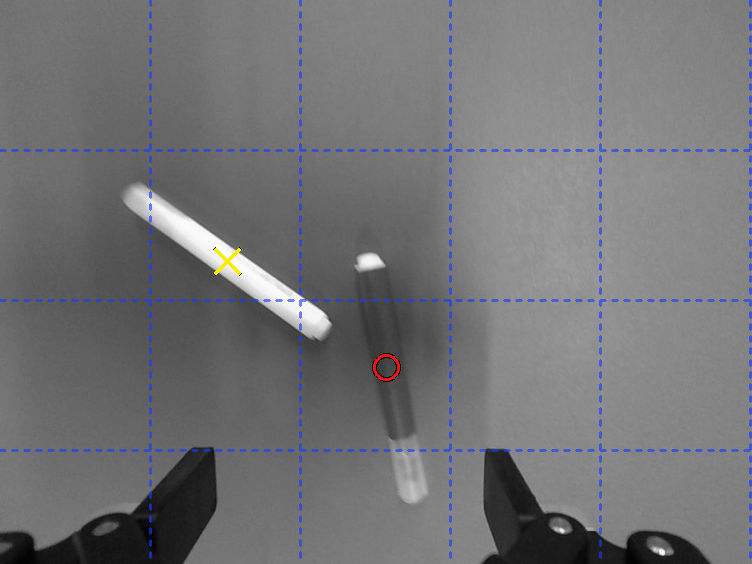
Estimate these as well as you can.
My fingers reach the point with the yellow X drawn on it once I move 7.1 centimeters to the left, 6.9 centimeters up and 8.4 centimeters forward.
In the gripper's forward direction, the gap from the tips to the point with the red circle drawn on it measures 7.4 centimeters.
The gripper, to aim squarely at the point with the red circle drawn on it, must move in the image up.
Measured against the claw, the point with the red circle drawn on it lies right.
